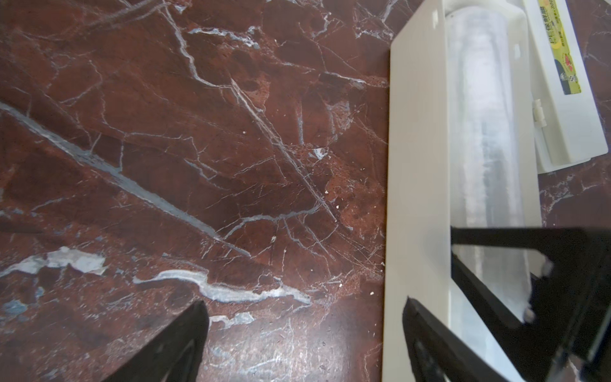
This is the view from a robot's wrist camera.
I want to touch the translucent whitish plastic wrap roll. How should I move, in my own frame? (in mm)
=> Right: 148 millimetres, then up: 16 millimetres, then forward: 98 millimetres
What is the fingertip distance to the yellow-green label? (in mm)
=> 390 millimetres
